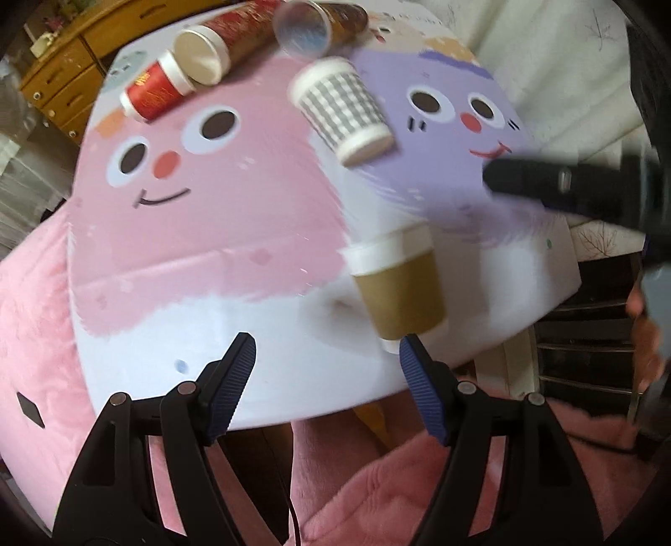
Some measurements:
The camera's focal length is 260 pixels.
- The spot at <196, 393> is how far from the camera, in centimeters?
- 7.0 cm
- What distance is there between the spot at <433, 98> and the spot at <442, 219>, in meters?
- 0.197 m
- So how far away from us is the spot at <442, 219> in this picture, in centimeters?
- 26.7 cm
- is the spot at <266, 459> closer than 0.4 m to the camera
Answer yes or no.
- No
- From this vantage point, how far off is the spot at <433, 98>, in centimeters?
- 29.9 cm
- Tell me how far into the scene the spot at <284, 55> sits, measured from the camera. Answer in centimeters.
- 28.9 cm
